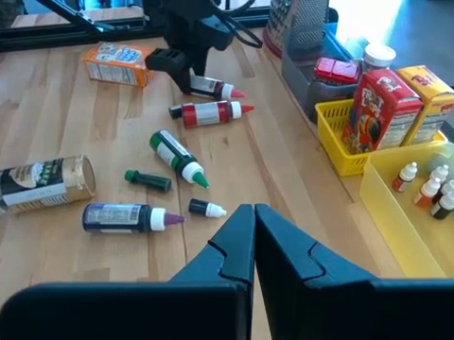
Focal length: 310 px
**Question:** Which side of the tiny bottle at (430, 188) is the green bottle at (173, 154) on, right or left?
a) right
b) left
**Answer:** b

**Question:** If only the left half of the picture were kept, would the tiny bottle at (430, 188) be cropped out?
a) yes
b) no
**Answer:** a

